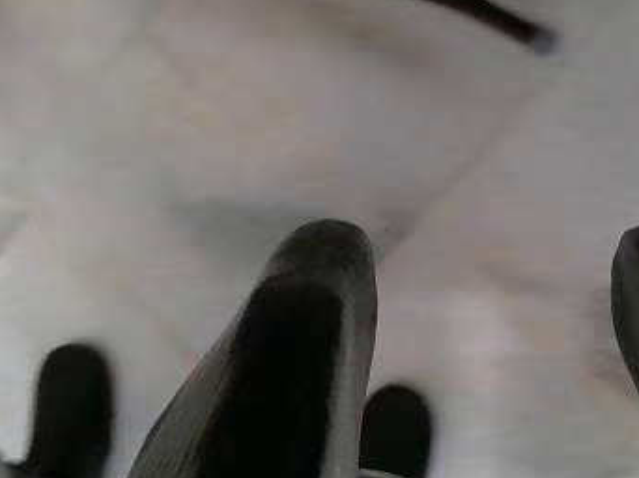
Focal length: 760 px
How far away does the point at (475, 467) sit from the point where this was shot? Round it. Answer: The point at (475, 467) appears at a camera distance of 64 cm.
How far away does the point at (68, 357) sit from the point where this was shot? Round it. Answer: The point at (68, 357) appears at a camera distance of 68 cm.
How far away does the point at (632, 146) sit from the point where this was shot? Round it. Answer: The point at (632, 146) appears at a camera distance of 65 cm.
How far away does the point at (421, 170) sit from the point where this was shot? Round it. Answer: The point at (421, 170) appears at a camera distance of 67 cm.
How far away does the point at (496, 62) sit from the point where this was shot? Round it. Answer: The point at (496, 62) appears at a camera distance of 68 cm.
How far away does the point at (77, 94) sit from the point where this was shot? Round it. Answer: The point at (77, 94) appears at a camera distance of 72 cm.
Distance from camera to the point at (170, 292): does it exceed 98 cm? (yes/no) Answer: no
